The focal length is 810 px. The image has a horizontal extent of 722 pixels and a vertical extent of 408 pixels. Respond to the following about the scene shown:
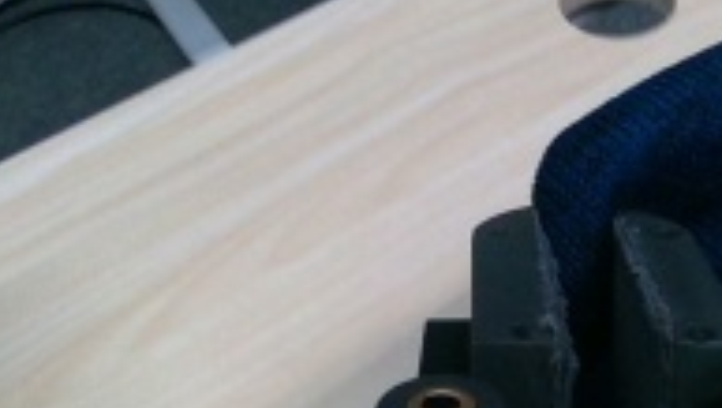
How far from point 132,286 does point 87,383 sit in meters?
0.037

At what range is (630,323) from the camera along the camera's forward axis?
0.085m

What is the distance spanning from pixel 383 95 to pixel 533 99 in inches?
2.37

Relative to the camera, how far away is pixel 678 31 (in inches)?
12.56

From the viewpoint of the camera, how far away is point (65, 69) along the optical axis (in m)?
1.522

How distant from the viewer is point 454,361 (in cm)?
8.6

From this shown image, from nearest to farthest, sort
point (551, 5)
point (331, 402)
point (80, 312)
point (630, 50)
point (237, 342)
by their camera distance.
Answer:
1. point (331, 402)
2. point (237, 342)
3. point (80, 312)
4. point (630, 50)
5. point (551, 5)

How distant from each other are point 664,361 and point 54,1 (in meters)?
1.734

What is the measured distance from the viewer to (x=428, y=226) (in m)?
0.285

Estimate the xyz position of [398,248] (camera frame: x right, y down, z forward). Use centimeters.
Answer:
(1.4, 1.6, 28.2)

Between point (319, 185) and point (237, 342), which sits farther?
point (319, 185)

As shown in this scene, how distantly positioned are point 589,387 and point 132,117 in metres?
0.289

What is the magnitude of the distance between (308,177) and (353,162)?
0.017 m

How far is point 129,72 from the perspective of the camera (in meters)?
1.481

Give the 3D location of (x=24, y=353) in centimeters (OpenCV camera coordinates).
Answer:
(-10.9, 5.0, 28.9)

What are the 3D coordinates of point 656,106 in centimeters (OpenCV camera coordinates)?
(3.4, -1.1, 9.0)

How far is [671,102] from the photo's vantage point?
9.0 centimetres

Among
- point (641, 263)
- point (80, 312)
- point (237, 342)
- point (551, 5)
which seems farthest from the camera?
point (551, 5)

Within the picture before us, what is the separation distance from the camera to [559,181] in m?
0.093

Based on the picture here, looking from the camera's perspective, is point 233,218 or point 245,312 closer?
point 245,312

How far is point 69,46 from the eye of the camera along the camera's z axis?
1560 millimetres

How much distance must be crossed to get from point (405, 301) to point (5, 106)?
54.21 inches

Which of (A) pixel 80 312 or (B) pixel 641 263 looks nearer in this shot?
(B) pixel 641 263
